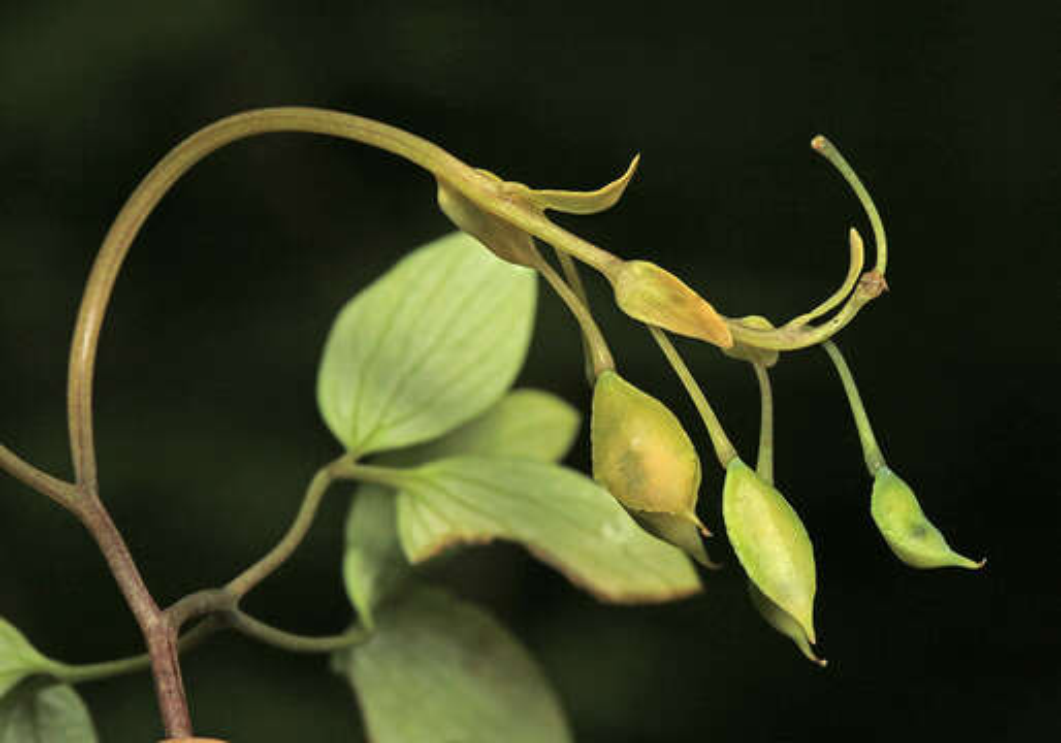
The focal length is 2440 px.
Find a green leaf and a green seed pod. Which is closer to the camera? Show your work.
Green leaf: pixel (541, 525), depth ≈ 20.3 cm
Green seed pod: pixel (647, 463), depth ≈ 15.9 cm
Compare the depths: 15.9 < 20.3
Closer: green seed pod
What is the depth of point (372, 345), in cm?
21.5
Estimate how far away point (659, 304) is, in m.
0.159
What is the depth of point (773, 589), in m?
0.157
